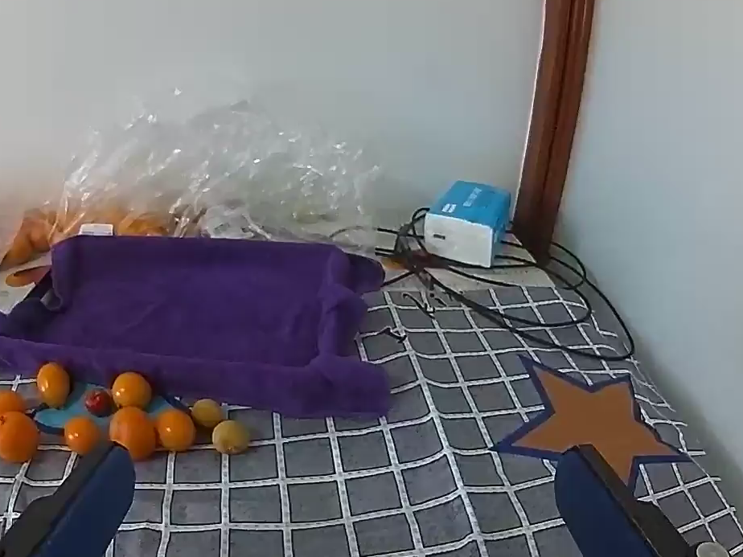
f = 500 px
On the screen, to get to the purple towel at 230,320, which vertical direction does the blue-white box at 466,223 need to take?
down
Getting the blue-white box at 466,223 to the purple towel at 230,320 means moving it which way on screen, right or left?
left
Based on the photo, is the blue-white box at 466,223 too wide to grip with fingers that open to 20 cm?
nope
